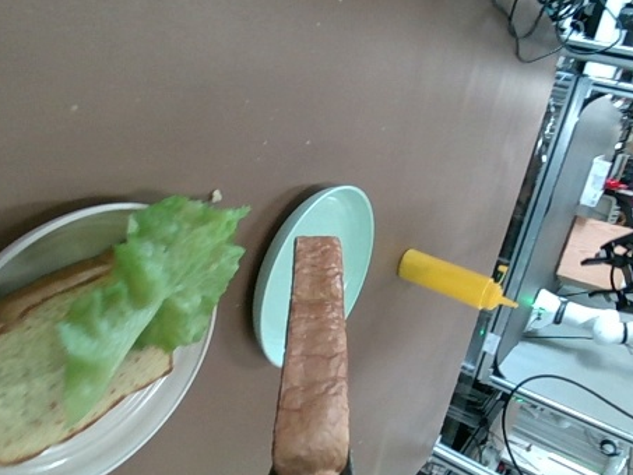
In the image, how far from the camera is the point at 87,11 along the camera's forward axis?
0.298 m

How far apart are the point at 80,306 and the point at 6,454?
10.1cm

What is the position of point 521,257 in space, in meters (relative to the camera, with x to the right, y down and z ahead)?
(0.792, 0.078, 2.041)

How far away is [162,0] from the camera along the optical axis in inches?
13.15

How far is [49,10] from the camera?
283mm

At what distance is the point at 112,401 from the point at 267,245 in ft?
0.639

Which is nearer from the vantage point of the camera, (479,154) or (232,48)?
(232,48)

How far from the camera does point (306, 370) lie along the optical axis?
0.150 metres

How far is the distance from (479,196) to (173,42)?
2.763 ft

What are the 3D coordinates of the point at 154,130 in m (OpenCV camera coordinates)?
(-0.104, -0.068, 0.359)

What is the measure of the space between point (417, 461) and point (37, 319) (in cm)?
134.8

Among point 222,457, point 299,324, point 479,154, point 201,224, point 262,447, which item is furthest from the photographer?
point 479,154

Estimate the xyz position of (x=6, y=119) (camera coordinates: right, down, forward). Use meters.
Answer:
(-0.154, -0.058, 0.280)

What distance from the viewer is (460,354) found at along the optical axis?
1.464m

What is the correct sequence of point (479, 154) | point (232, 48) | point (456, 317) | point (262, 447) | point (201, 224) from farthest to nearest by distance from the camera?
point (456, 317) → point (479, 154) → point (262, 447) → point (232, 48) → point (201, 224)

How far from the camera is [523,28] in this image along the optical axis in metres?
0.960

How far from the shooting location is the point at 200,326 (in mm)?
396

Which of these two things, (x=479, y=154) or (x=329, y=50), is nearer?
(x=329, y=50)

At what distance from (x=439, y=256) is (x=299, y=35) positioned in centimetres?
61.5

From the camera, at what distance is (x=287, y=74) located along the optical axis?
0.454 m

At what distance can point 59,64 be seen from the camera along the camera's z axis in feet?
0.966

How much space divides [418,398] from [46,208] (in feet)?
3.490
